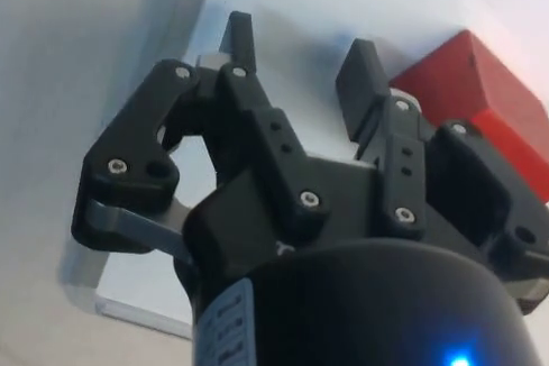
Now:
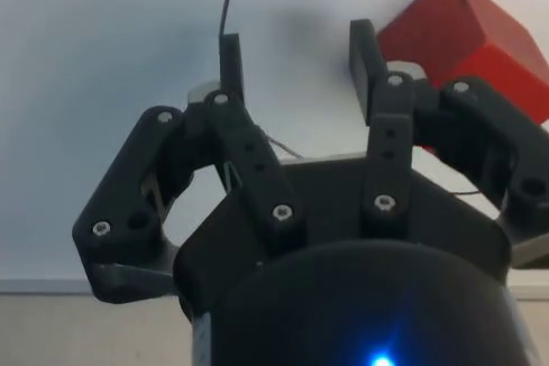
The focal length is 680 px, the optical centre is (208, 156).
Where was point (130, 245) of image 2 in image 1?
moved
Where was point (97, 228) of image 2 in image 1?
moved
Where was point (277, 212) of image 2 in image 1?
moved
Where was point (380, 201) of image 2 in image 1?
moved
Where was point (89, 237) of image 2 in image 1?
moved
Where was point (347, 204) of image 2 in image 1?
moved
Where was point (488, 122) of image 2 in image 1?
moved
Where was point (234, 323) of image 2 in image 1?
on the gripper
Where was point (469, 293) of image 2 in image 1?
on the gripper
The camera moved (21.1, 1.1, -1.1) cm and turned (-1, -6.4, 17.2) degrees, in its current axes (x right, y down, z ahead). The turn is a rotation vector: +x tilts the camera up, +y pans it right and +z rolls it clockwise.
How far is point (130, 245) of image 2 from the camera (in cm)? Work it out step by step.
In image 1: it moved, so can't triangulate
Depth ≈ 15.5 cm
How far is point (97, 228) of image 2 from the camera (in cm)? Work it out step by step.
In image 1: it moved, so can't triangulate
Depth ≈ 16.0 cm
